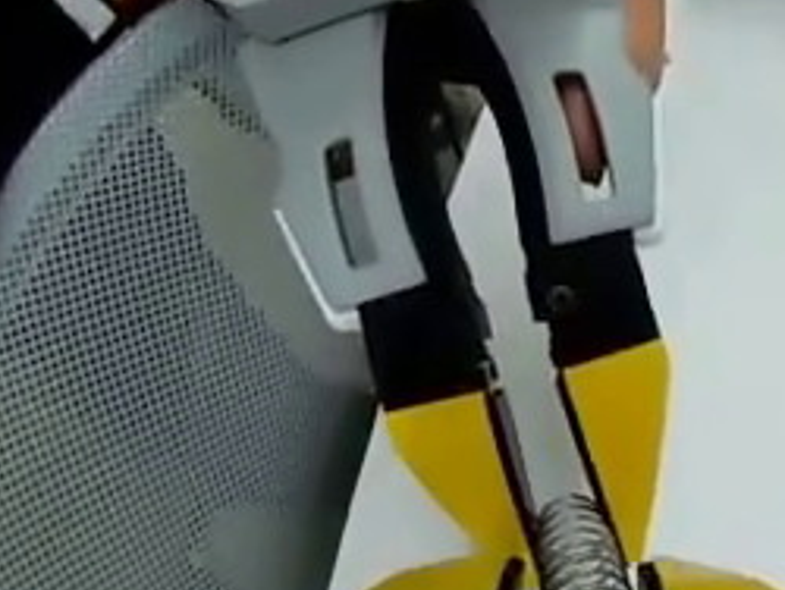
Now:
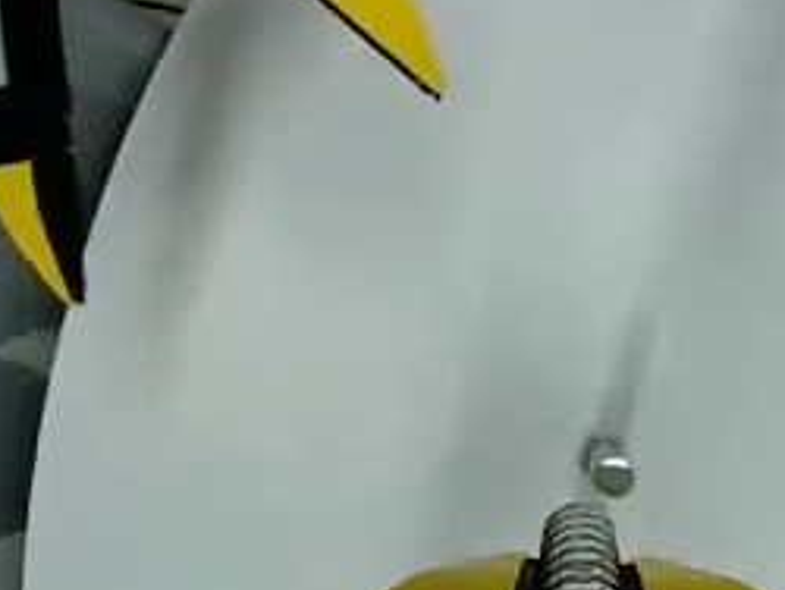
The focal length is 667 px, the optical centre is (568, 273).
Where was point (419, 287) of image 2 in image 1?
[738, 372]
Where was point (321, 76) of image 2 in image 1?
hidden
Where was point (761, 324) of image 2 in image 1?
out of view
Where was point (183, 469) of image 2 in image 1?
out of view
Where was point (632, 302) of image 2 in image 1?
out of view
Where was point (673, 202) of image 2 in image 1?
out of view
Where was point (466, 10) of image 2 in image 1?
[712, 168]
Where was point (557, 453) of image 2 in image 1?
out of view
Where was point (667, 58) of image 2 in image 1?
out of view
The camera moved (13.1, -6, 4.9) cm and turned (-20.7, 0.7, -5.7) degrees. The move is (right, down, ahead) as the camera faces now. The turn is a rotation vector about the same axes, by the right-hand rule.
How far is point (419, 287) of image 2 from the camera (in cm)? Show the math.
Same point in image 1: (738, 372)
Lens distortion: small
Without the rotation = (738, 372) rotated by (20.7, -0.7, 5.7) degrees = (732, 145)
Disparity in x = 732 - 419 = 313 px
Pixels from centre = 732 - 568 = 164 px
Depth = (focal length · move right - pixels from centre · move ahead) / disparity = (667 · 13.1 - 164 · 4.9) / 313 = (8737.7 - 803.6) / 313 = 7934.1 / 313 = 25.3 cm
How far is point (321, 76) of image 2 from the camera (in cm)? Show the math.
Same point in image 1: hidden, so can't triangulate
Depth by eye ≈ 26.2 cm
